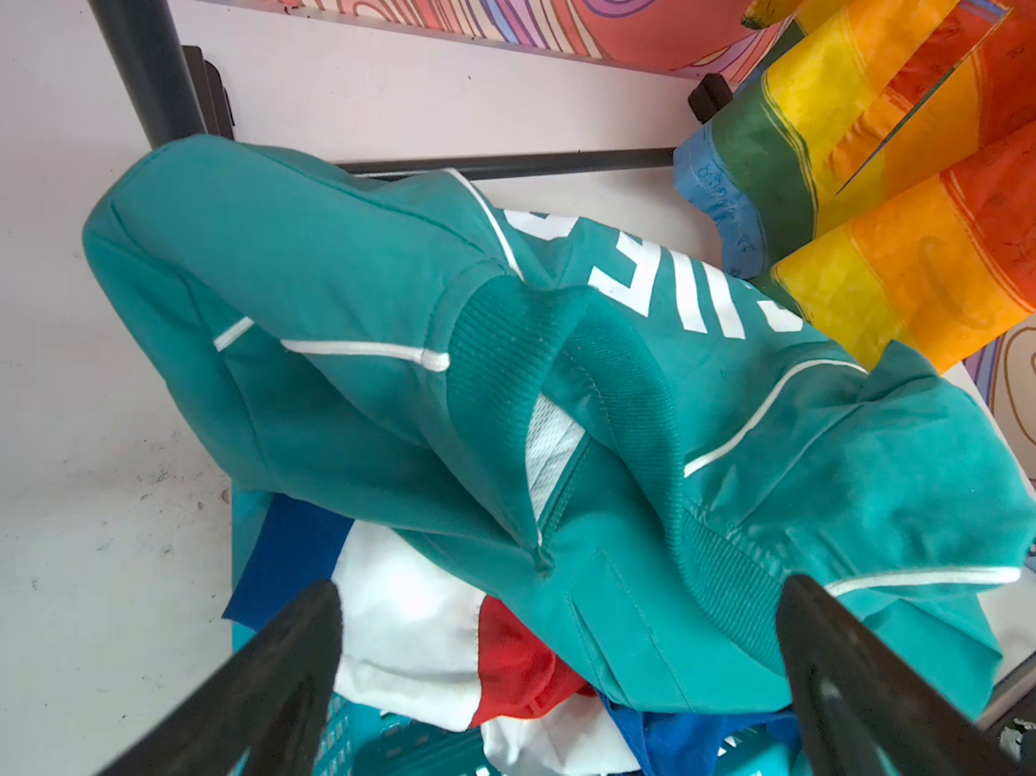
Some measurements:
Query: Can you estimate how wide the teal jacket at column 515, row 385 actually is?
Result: Around 179 millimetres across.
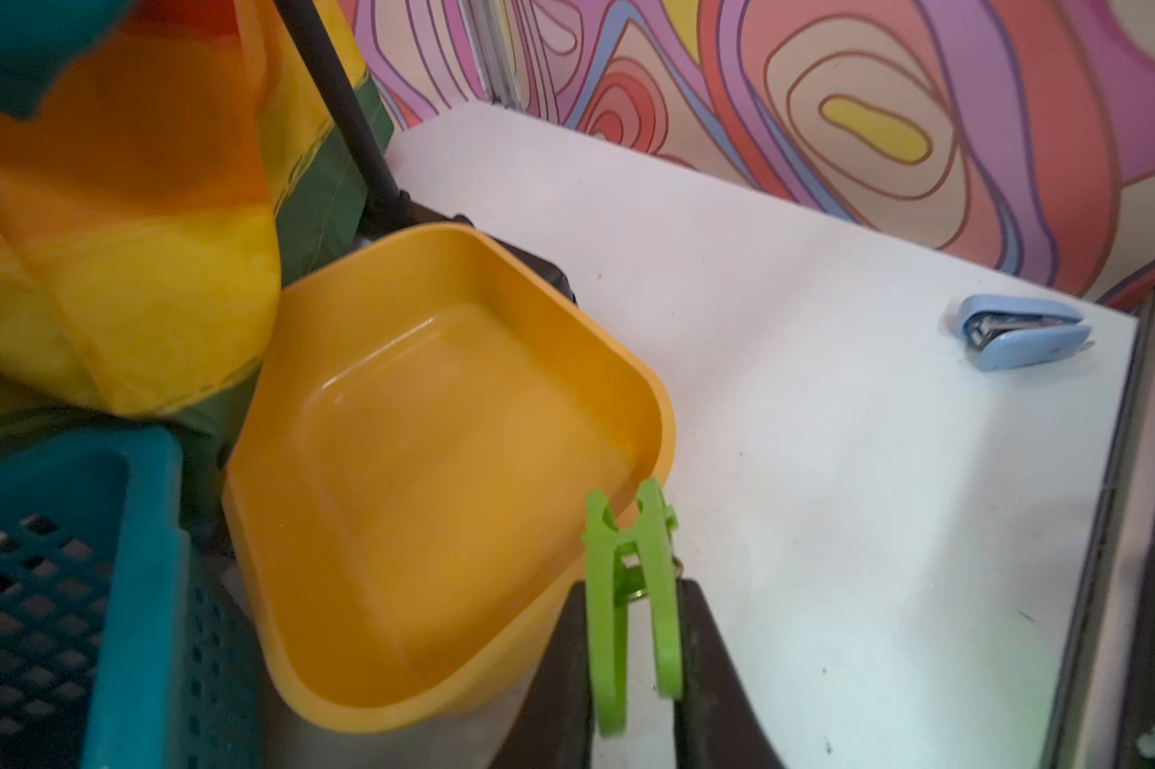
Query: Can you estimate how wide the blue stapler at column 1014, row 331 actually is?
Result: Around 37 millimetres across.
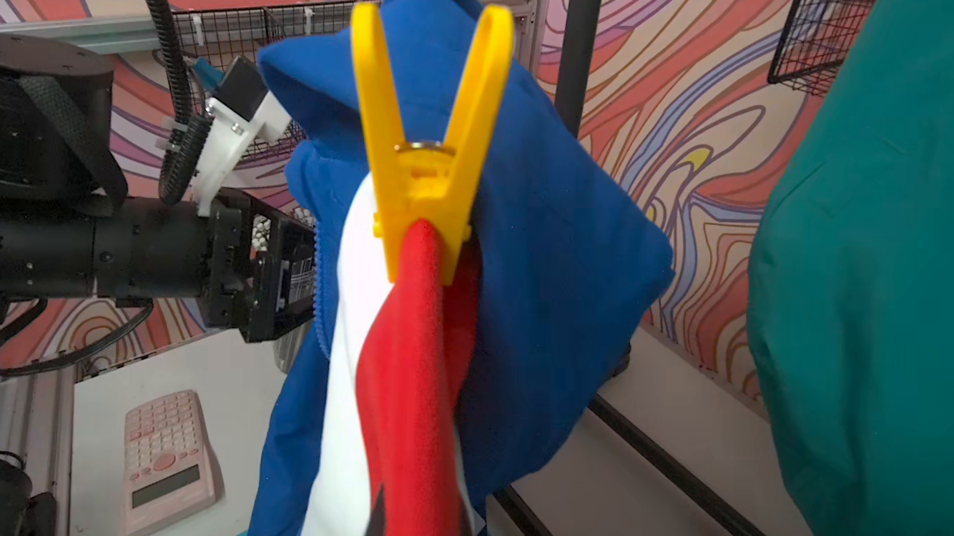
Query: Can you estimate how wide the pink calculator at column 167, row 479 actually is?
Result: Around 85 millimetres across.
